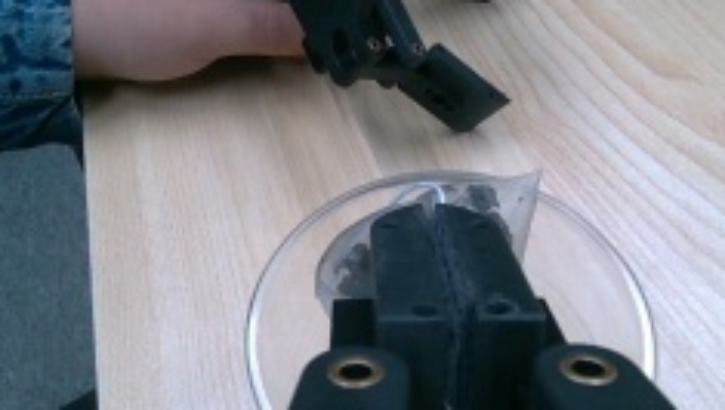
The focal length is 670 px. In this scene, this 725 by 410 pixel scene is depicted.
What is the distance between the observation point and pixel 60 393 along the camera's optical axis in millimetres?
946

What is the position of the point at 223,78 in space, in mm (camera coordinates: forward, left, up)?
(318, 65, 60)

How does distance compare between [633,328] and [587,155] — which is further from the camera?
[587,155]

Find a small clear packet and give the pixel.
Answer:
(504, 195)

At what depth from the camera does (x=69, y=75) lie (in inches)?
11.30

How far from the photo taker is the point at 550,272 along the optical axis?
9.02 inches

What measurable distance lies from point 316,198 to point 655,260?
0.411 feet

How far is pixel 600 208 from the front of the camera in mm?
244

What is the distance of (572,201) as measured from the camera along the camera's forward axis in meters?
0.25

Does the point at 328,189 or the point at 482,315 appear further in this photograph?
the point at 328,189

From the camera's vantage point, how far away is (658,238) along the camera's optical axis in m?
0.23

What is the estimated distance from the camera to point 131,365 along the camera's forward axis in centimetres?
22.4

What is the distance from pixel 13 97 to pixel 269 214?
0.12 metres

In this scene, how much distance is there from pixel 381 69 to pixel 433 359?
0.17 meters

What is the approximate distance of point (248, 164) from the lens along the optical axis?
280 millimetres

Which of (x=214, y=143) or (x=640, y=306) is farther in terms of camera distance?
(x=214, y=143)

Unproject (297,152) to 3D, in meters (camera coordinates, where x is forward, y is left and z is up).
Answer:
(0.281, 0.027, 0.022)

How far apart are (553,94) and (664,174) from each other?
60mm
